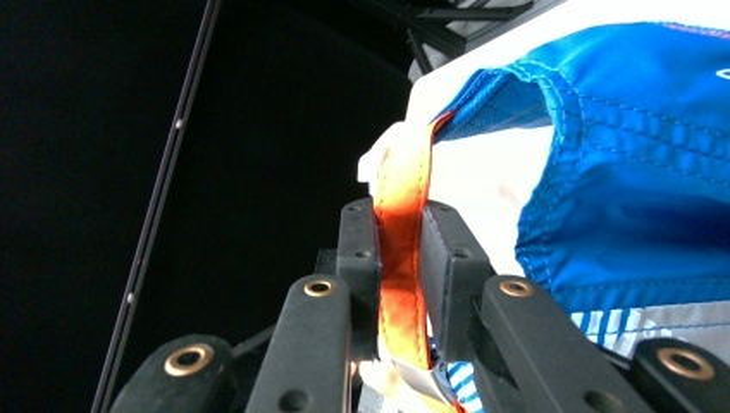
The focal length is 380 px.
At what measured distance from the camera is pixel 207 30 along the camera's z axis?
46.82 inches

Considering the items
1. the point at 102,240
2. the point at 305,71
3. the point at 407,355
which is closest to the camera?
the point at 407,355

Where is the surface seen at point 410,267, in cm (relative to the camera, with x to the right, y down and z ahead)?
(1.6, 2.1, 12.7)

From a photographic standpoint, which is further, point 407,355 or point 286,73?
point 286,73

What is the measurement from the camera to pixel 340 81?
4.920 feet

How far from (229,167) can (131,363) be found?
2.190 ft

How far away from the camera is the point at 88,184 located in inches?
41.56

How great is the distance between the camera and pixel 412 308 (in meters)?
0.126

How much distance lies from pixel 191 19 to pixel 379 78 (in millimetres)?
753

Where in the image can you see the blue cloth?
[636, 155]

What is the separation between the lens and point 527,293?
0.071 metres

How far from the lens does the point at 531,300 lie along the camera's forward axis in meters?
0.069

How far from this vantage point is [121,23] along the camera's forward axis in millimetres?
1085

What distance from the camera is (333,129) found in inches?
58.20

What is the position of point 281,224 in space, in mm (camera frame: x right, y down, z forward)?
(-300, 67, 1356)

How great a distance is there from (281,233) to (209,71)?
1.944 feet

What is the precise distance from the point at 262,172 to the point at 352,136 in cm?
40.5

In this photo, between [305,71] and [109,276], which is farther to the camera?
[305,71]
